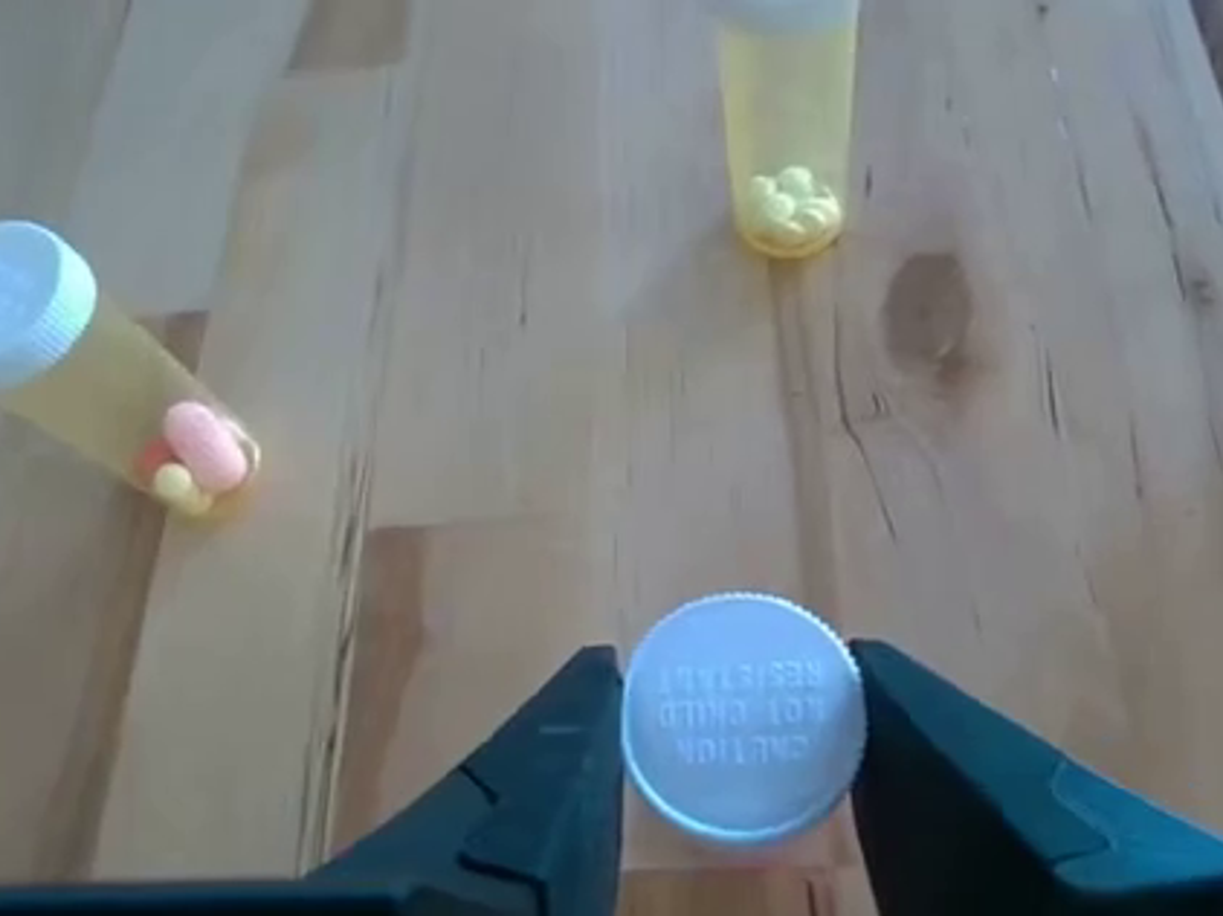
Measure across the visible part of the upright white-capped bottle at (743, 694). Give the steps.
True size: about 2.6 cm
Endpoints: (743, 592), (743, 847)
Size in the image = 847 - 592 = 255 px
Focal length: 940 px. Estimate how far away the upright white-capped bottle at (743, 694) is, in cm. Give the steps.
Distance = focal length * true size / size in the image = 940 * 2.6 / 255 = 9.6 cm
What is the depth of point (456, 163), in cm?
21.6
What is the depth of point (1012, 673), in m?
0.155
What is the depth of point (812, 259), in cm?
19.2
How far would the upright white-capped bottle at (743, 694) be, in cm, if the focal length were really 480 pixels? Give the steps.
Distance = focal length * true size / size in the image = 480 * 2.6 / 255 = 4.9 cm
